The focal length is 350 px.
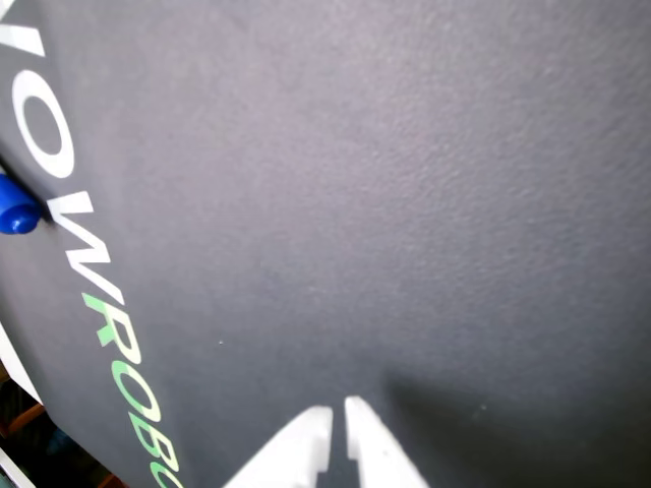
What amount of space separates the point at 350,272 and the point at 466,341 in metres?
0.029

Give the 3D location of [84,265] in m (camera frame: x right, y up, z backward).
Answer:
(-0.106, -0.007, -0.157)

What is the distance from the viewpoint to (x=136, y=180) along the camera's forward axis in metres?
0.112

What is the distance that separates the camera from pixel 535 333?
0.067 meters

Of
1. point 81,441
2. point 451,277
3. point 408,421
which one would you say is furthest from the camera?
point 81,441

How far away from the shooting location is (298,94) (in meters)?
0.072

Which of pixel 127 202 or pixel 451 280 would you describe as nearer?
pixel 451 280

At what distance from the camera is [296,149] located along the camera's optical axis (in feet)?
0.255

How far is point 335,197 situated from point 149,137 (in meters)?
0.061

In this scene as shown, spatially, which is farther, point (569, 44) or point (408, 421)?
point (408, 421)

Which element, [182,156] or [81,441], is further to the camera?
[81,441]

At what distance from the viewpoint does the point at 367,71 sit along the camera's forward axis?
0.064m

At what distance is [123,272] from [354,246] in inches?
4.17

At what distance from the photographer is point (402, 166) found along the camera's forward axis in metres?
0.067

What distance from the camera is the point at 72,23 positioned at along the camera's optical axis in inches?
3.88

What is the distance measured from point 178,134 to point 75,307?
0.140m

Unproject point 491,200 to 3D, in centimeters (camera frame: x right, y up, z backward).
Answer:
(2.9, 0.8, -6.2)

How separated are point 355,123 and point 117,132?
0.079 meters

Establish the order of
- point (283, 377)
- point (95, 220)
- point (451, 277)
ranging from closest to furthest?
point (451, 277), point (283, 377), point (95, 220)

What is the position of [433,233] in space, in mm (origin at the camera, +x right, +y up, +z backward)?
(22, 3, -69)

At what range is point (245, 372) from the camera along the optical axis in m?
0.124

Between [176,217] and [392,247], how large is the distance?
0.228 feet

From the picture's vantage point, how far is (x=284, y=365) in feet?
0.363
